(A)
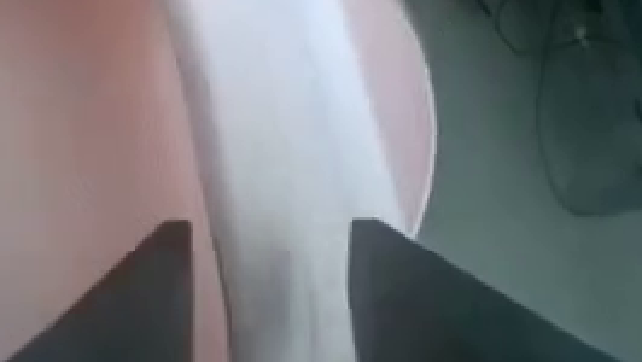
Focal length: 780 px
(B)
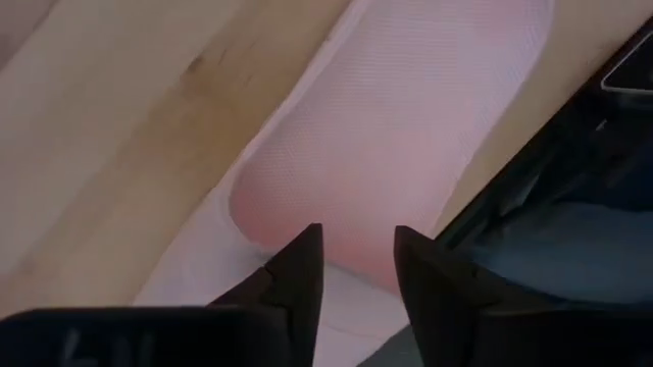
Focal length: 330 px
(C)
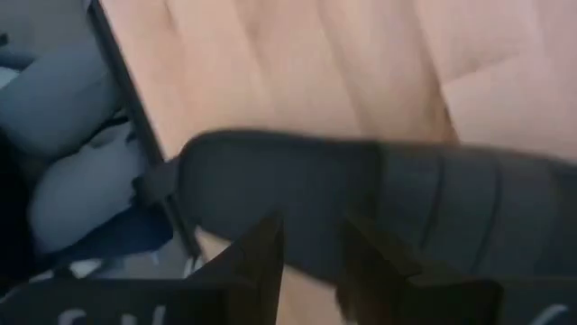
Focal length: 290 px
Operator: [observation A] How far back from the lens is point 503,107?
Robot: 231 cm.
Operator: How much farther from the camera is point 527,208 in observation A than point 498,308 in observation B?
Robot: 220 cm.
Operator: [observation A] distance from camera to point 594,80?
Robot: 277 cm.
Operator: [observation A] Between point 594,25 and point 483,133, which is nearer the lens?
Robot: Point 483,133.
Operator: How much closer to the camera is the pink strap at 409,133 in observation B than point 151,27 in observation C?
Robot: 5 cm.
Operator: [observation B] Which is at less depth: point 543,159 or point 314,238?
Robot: Point 314,238.
